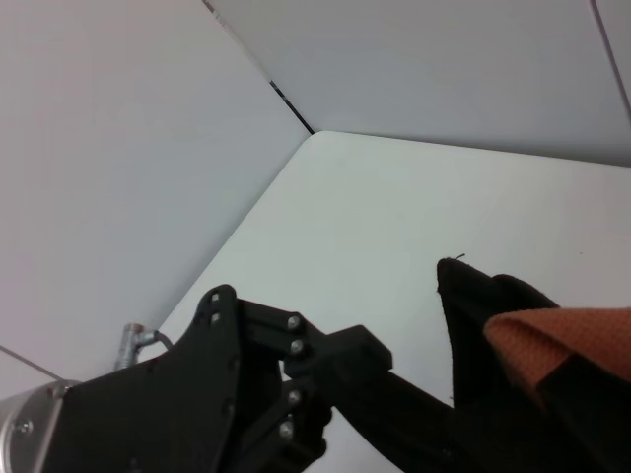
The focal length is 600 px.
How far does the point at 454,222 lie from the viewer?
512 mm

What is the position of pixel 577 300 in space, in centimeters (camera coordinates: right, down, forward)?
(17.1, 4.2, 40.4)

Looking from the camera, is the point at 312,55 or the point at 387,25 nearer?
the point at 387,25

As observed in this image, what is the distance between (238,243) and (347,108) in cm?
20.0

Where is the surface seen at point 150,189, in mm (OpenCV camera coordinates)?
(-185, -52, 646)

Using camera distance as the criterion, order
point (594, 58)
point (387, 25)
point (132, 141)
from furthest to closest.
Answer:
point (132, 141) → point (387, 25) → point (594, 58)

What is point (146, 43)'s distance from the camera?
0.604m

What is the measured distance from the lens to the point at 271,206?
0.699 m

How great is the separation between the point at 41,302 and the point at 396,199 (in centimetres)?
36.3

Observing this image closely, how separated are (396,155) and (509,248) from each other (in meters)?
0.195

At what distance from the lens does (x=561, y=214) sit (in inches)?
17.95

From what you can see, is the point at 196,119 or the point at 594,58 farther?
the point at 196,119

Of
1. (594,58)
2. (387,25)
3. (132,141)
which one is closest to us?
(594,58)

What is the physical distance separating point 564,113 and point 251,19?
338mm

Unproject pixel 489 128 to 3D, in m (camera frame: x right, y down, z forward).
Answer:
(0.153, -0.100, 0.548)

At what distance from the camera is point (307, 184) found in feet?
2.251

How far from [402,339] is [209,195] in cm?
32.9

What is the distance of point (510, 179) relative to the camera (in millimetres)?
508

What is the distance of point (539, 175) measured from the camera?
1.615 feet

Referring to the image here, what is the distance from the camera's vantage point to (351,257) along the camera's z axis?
1.834 ft

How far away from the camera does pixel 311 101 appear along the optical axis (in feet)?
2.356

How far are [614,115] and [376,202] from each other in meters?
0.225
